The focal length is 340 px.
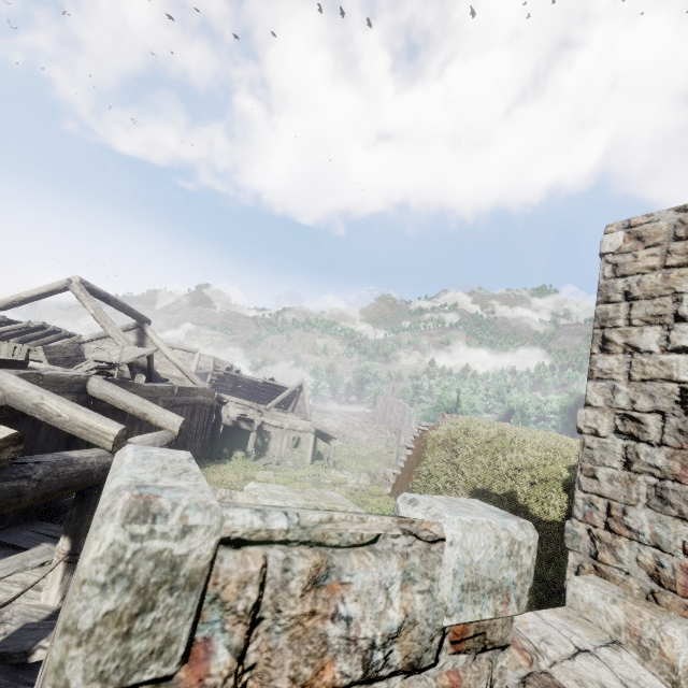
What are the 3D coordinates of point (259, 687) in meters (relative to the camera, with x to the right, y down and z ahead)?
(-0.18, 0.72, 0.73)

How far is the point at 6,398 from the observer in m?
5.60

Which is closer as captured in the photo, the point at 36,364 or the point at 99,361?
the point at 36,364

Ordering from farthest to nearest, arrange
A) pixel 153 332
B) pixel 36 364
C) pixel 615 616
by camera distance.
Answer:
pixel 153 332
pixel 36 364
pixel 615 616

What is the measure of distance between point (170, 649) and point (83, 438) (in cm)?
648

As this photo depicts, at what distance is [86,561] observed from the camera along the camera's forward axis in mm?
568

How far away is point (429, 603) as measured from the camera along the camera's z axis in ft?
3.24

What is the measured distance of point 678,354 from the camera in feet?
12.0

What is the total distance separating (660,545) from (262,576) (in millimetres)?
4438

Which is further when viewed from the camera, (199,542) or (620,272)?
(620,272)

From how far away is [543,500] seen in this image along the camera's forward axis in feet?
28.9

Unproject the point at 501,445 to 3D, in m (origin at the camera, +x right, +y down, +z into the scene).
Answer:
(4.89, 3.16, 10.69)

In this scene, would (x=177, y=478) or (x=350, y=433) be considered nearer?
(x=177, y=478)

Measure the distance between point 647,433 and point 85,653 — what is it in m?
4.83

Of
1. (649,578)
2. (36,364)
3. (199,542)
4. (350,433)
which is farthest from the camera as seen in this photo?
(350,433)

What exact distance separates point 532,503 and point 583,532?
576 cm

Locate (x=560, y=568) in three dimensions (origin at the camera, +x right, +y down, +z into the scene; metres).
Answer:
(4.53, 4.69, 7.20)

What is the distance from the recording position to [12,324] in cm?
1380

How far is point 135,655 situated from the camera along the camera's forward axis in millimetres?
585

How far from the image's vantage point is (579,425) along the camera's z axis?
13.9 feet

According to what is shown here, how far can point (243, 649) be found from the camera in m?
0.71

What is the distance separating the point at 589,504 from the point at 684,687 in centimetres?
150

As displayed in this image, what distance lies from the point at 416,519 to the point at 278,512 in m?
0.49
